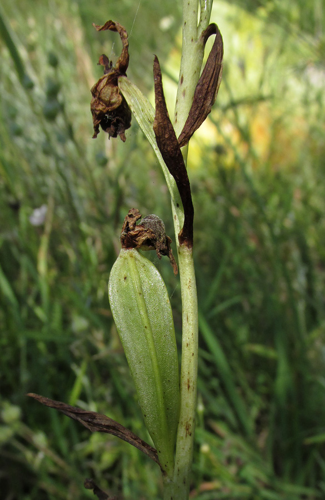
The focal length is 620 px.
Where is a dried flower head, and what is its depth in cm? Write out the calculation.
Location: (109, 90)
Opposite edges: (109, 136), (115, 23)
Span in pixels = √((115 - 109)² + (136 - 23)²) = 113 px
Physical span ≈ 1.6 cm
Depth = focal length × physical span / span in pixels = 620 × 1.6 / 113 = 8.8 cm
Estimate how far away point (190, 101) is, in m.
0.084
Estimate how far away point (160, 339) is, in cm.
8.4
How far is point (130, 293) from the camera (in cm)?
8.5
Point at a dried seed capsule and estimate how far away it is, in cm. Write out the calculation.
Location: (148, 345)
Opposite edges: (130, 250), (171, 471)
Span in pixels = √((171 - 130)² + (471 - 250)²) = 225 px
Physical span ≈ 3.0 cm
Depth = focal length × physical span / span in pixels = 620 × 3.0 / 225 = 8.3 cm
